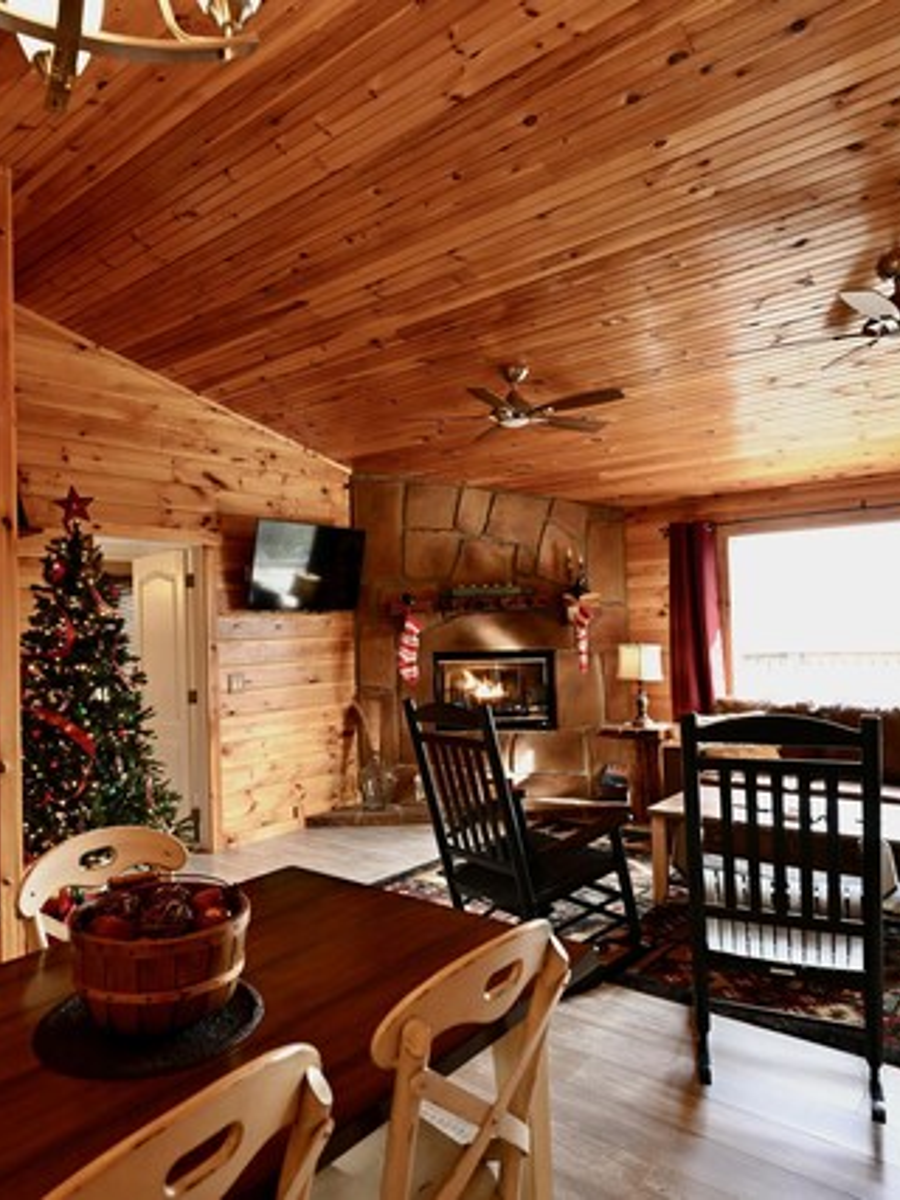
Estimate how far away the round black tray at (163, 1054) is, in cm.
128.6
